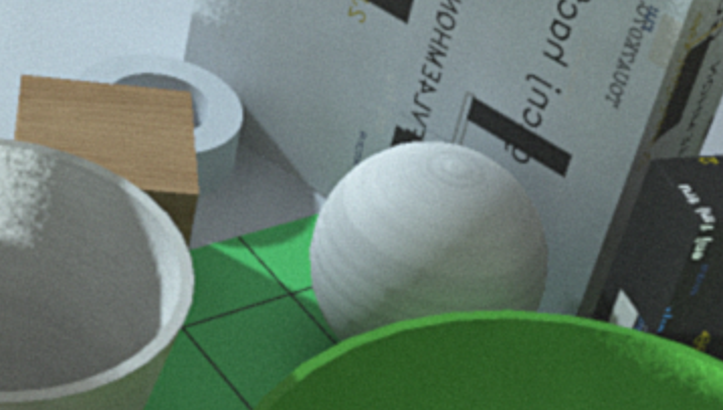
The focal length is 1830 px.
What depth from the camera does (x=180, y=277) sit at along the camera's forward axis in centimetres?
41.6

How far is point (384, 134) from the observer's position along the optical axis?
55.3cm

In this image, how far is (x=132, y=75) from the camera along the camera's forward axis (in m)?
0.578

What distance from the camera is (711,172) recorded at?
47.2cm

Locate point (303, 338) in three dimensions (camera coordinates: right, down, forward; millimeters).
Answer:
(-16, 38, 524)

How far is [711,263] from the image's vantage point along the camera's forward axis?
465 mm

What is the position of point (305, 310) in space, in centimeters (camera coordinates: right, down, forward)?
(-1.6, 3.1, 53.4)

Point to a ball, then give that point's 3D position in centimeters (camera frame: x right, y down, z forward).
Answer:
(425, 241), at (1.7, 0.9, 47.7)

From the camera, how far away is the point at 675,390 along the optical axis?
47.4 centimetres

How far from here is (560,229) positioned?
1.726 feet

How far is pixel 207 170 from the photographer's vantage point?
56.0 centimetres
